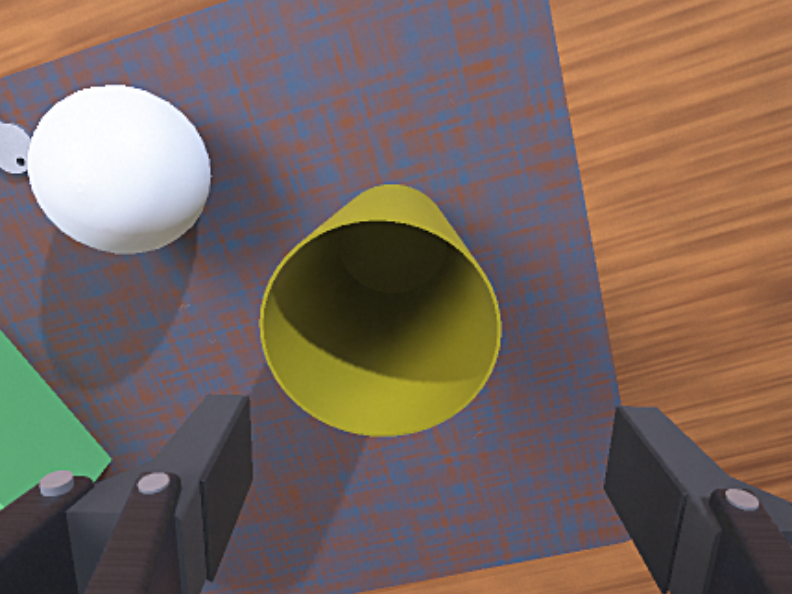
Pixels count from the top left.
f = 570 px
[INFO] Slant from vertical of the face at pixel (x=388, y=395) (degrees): 5
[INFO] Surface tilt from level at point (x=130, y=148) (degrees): 39
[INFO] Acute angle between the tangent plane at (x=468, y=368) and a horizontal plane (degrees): 85
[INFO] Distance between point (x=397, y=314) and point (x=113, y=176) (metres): 0.128
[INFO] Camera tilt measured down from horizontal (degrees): 68
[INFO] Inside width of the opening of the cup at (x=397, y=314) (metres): 0.072
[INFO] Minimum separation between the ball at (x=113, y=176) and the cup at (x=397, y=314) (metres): 0.050
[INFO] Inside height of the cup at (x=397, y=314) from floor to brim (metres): 0.102
